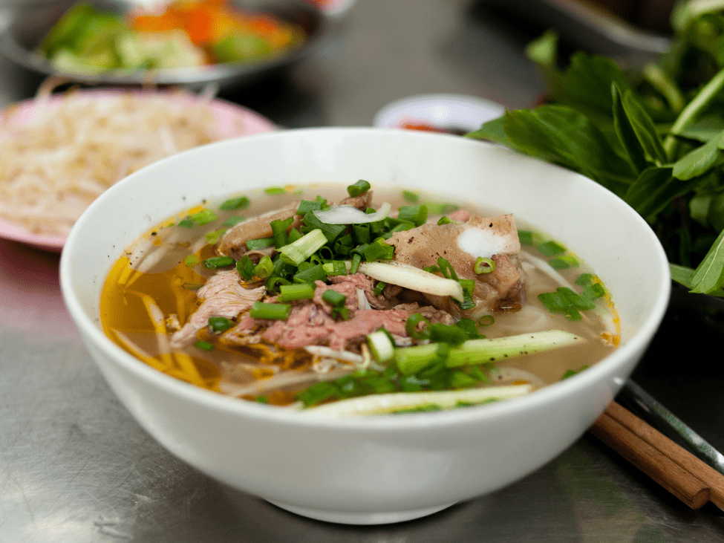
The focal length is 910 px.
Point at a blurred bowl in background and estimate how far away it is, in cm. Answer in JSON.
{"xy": [438, 112], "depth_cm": 63.8}
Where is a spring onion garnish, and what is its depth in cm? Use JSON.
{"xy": [416, 400], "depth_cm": 27.7}
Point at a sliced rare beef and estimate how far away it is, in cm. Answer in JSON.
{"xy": [325, 324], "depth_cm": 31.6}
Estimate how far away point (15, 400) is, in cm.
37.1
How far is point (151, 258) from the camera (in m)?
0.36
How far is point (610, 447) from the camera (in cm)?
33.8
